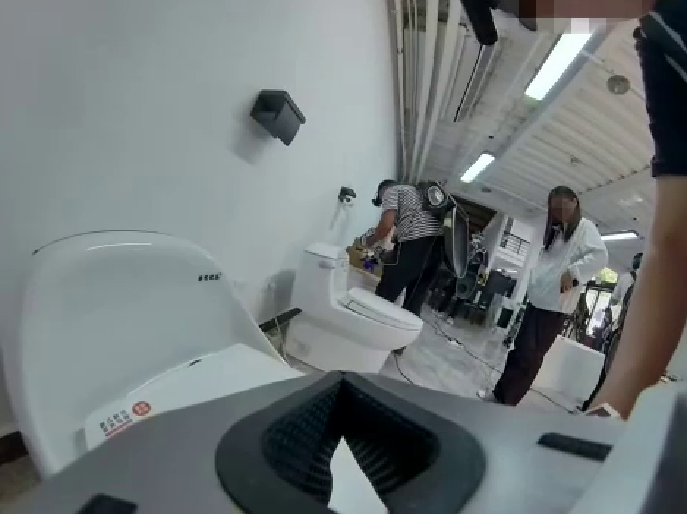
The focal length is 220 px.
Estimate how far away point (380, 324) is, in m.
1.02
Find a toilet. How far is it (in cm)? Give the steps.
Location: (340, 330)
Opposite edges: (295, 282), (383, 362)
Apparent size = sqrt((383 - 295)^2 + (362 - 282)^2) = 119 px
Actual size ≈ 62.4 cm
Depth = focal length * actual size / apparent size = 220 * 62.4 / 119 = 115.4 cm
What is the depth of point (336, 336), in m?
1.15
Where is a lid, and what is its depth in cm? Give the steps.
Location: (361, 302)
Opposite edges: (347, 295), (419, 329)
Apparent size = sqrt((419 - 347)^2 + (329 - 295)^2) = 80 px
Actual size ≈ 39.1 cm
Depth = focal length * actual size / apparent size = 220 * 39.1 / 80 = 107.5 cm
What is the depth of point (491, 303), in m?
3.80
